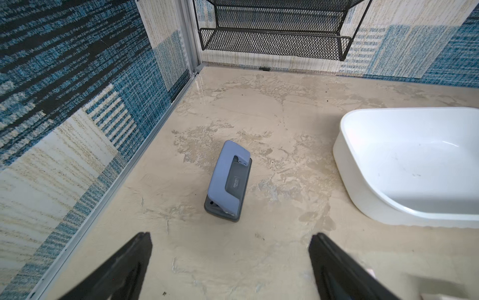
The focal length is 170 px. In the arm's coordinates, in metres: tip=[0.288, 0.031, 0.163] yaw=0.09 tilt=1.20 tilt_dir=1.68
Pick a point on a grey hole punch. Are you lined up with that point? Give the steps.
Grey hole punch: at (222, 193)
Going straight down, the gripper lands at: (236, 275)
Error right in the image ≈ -0.018 m
Error up in the image ≈ 0.079 m
Image right, in the arm's axes = (cos(yaw), sin(yaw)) = (cos(0.09), sin(0.09)) = (0.996, 0.090)
Image up, in the arm's axes = (-sin(yaw), cos(yaw)) = (-0.090, 0.996)
Move = error right · image right + error up · image up = -0.018 · (0.996, 0.090) + 0.079 · (-0.090, 0.996) = (-0.025, 0.077) m
Target = tip + move = (0.288, 0.031) + (-0.025, 0.077) = (0.263, 0.108) m
Distance to move = √((-0.025)² + 0.077²) = 0.081 m
Lined up (within 0.02 m)? 0.081 ≥ 0.02, so no
